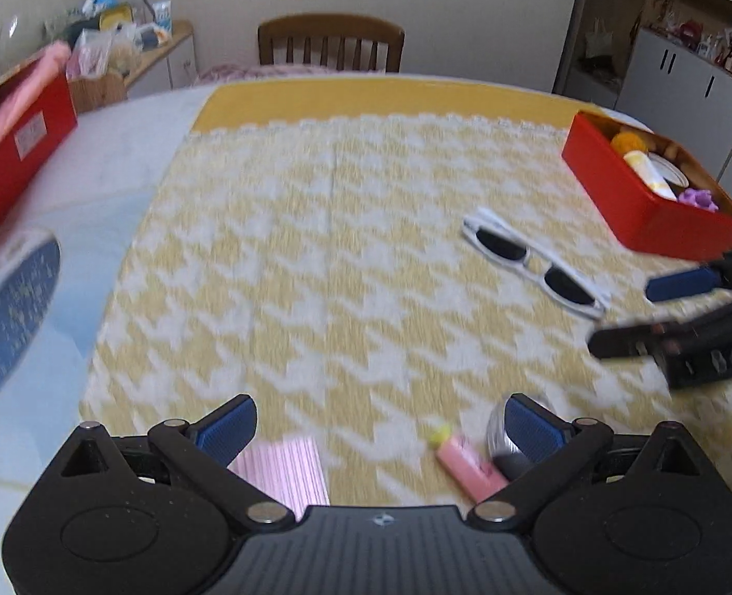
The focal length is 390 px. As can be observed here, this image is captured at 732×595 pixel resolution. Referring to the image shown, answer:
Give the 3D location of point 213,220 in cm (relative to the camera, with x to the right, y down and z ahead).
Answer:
(-12.2, -6.2, 29.2)

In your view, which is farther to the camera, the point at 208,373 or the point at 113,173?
the point at 113,173

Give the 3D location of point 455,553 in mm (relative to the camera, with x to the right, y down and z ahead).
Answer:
(13, 39, 49)

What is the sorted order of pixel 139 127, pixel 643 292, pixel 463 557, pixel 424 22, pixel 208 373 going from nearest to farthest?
pixel 463 557 → pixel 208 373 → pixel 643 292 → pixel 139 127 → pixel 424 22

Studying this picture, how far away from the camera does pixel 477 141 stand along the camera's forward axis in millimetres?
406

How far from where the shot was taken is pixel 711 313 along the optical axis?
112 mm

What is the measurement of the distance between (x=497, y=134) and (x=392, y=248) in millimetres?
260

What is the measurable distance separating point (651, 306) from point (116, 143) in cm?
62.4

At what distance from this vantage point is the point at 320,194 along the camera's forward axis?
317mm

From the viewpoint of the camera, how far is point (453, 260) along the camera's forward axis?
0.899 feet

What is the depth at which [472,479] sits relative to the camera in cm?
16.2

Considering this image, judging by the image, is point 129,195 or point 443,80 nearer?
point 129,195

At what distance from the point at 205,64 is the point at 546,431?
1333 mm

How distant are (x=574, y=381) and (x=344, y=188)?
0.777 ft

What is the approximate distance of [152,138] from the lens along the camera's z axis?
1.336 ft

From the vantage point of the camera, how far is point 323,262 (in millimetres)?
267

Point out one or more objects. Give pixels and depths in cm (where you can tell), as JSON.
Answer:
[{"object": "silver can", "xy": [505, 434]}, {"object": "pink tube", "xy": [468, 462], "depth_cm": 16.8}]

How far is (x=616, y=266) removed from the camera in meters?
0.284
